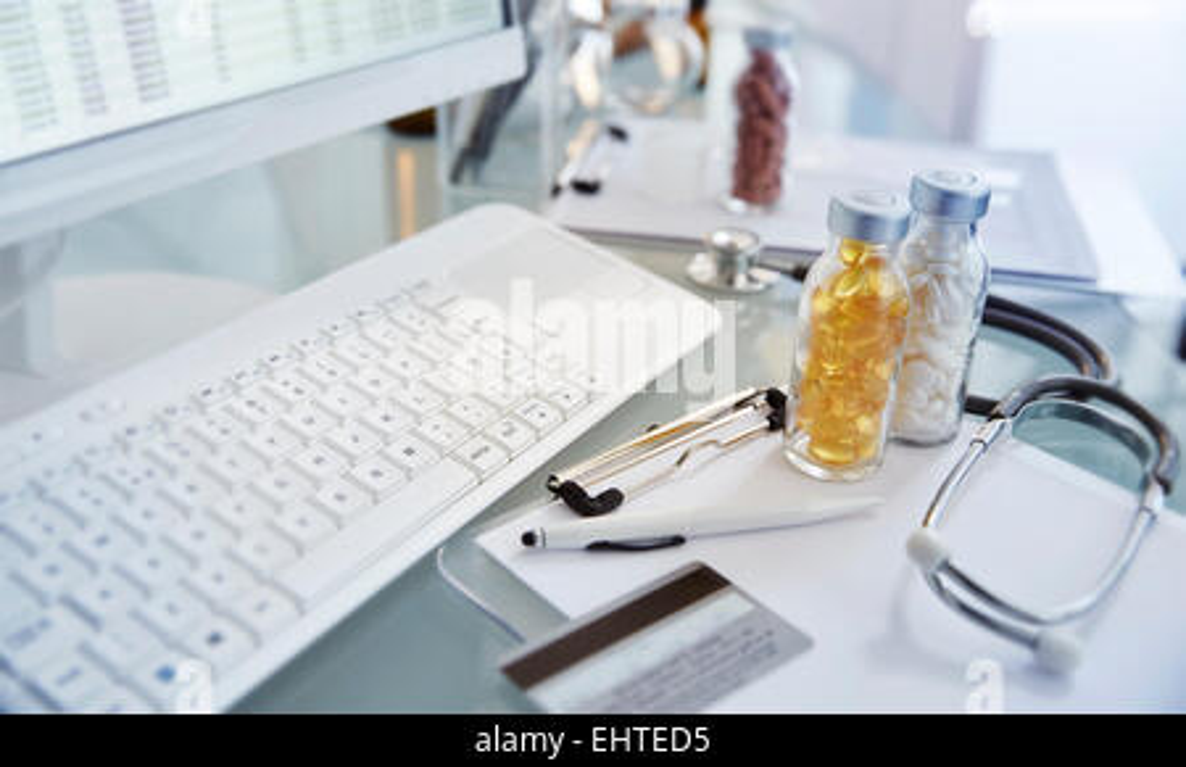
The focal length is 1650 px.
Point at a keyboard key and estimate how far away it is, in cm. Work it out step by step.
Pixel: (375, 533)
Endpoints: (291, 591), (467, 470)
Apparent size = √((467 − 291)² + (591 − 470)²) = 214 px
Real size ≈ 7.4 cm
Distance from the camera = focal length × real size ÷ apparent size = 1650 × 7.4 ÷ 214 = 57.1 cm
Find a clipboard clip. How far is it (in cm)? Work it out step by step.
Pixel: (665, 444)
Endpoints: (557, 496), (784, 396)
Apparent size = √((784 − 557)² + (496 − 396)²) = 248 px
Real size ≈ 9.8 cm
Distance from the camera = focal length × real size ÷ apparent size = 1650 × 9.8 ÷ 248 = 65.2 cm
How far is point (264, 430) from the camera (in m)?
0.597
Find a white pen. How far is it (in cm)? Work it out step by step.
Pixel: (683, 525)
Endpoints: (523, 541), (881, 502)
Apparent size = √((881 − 523)² + (541 − 502)²) = 360 px
Real size ≈ 13.0 cm
Distance from the camera = focal length × real size ÷ apparent size = 1650 × 13.0 ÷ 360 = 59.6 cm
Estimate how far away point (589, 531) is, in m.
0.590
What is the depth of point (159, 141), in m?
0.628
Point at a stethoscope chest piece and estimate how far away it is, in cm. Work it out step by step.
Pixel: (731, 264)
Endpoints: (691, 259), (776, 272)
Apparent size = √((776 − 691)² + (272 − 259)²) = 86 px
Real size ≈ 4.2 cm
Distance from the camera = focal length × real size ÷ apparent size = 1650 × 4.2 ÷ 86 = 80.6 cm
